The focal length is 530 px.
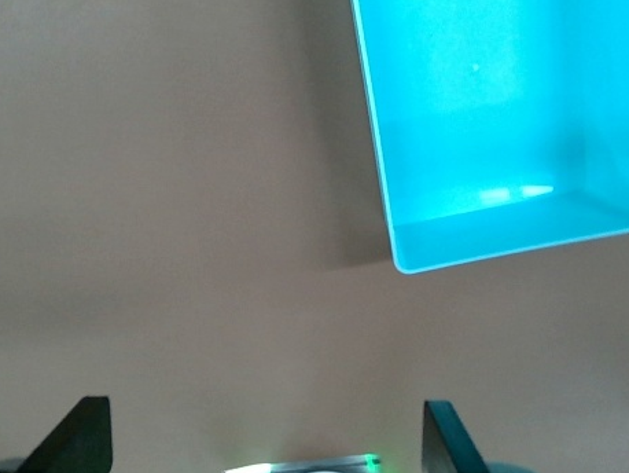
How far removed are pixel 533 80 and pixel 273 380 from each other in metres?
0.443

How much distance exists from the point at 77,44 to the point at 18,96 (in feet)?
0.270

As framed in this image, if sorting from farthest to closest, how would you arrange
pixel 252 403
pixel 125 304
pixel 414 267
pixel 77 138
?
1. pixel 252 403
2. pixel 125 304
3. pixel 77 138
4. pixel 414 267

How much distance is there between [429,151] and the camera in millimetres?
559

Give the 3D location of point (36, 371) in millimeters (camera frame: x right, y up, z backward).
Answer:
(-331, -161, -630)

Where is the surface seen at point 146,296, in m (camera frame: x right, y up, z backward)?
(-0.191, -0.067, -0.601)

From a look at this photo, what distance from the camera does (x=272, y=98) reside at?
53.2cm

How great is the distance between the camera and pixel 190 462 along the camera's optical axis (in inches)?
26.93

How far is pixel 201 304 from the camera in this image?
60.7cm

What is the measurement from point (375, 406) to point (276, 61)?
42.5 cm

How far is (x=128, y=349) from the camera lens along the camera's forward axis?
24.57 inches

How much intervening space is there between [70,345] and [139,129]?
0.272 m

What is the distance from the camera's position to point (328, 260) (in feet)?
1.953

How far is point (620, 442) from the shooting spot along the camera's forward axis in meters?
0.700

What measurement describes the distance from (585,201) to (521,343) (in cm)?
19.0

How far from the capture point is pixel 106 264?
58.7 centimetres

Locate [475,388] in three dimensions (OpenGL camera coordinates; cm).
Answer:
(19.8, -18.6, -66.2)

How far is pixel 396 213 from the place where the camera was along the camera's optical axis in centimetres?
58.3

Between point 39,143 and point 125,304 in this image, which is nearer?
point 39,143

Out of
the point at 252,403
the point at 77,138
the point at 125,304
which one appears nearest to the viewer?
the point at 77,138

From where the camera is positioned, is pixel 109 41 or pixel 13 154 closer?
pixel 109 41

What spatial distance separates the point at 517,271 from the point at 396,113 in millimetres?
231

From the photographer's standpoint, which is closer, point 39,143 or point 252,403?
point 39,143
